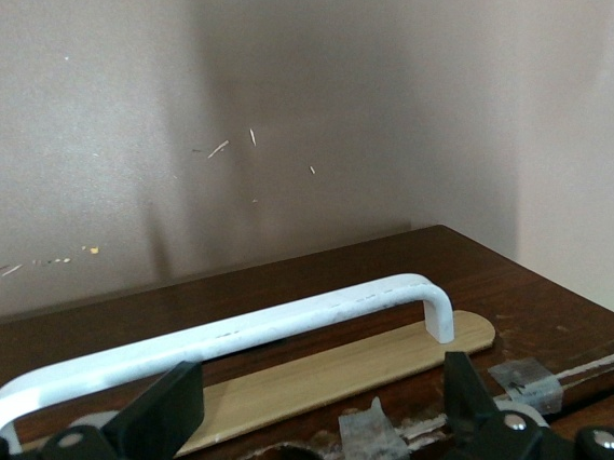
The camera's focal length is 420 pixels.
The white handle: left or right of the hand?
left
